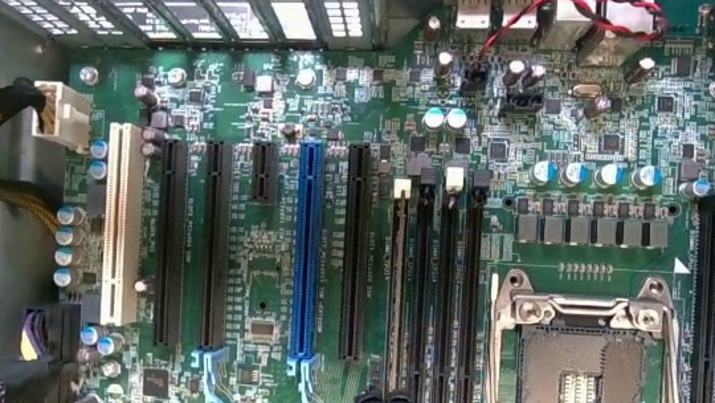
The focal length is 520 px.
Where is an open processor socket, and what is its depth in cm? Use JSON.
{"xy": [583, 383], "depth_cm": 21.4}
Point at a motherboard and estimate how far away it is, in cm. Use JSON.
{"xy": [264, 324], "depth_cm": 22.8}
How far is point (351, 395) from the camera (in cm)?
22.5
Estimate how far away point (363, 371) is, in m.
0.224
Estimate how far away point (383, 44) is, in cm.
22.1
